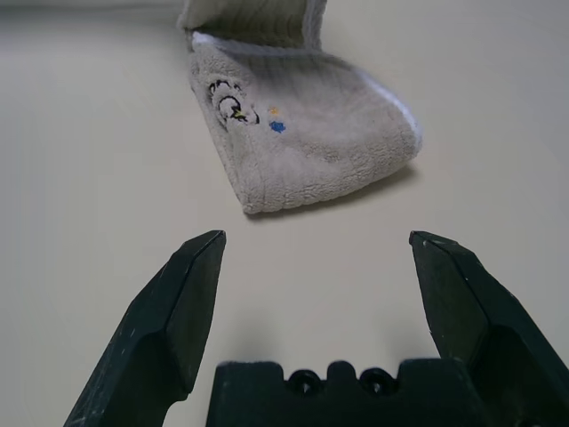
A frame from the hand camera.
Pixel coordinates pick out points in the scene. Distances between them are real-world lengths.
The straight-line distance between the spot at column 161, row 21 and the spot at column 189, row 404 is 0.317 m.
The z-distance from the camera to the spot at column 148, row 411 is 0.075 m.
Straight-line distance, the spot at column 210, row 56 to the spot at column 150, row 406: 0.260 m.
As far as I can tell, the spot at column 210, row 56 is 0.275 m from the camera.
